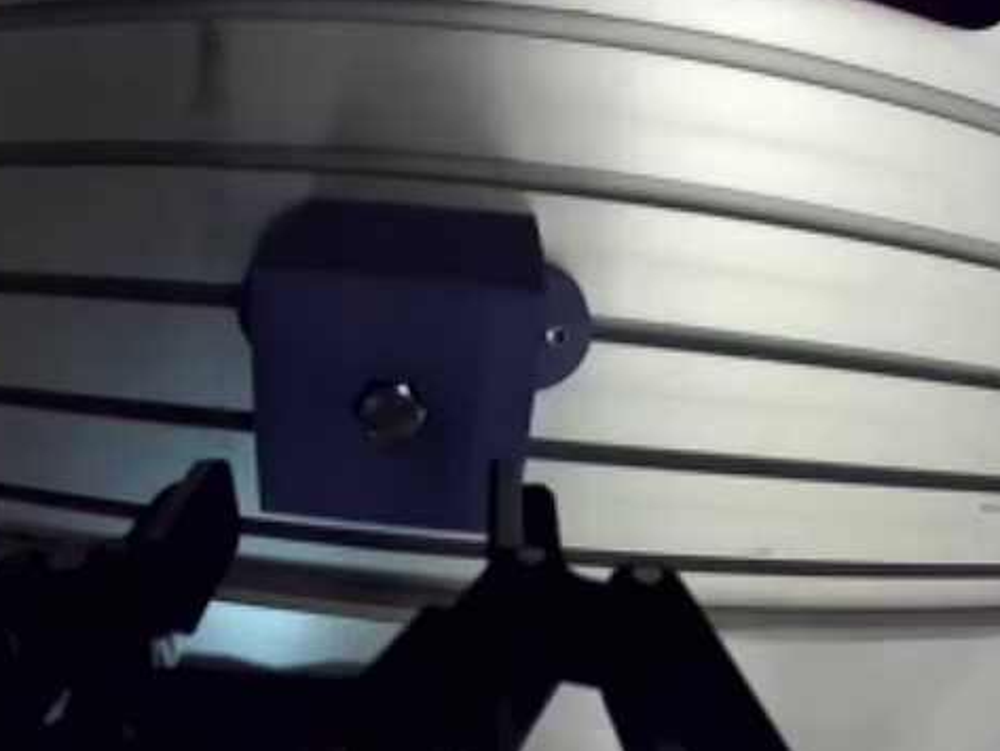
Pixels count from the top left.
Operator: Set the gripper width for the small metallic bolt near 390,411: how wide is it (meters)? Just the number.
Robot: 0.017
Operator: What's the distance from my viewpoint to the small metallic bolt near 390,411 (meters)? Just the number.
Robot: 0.209
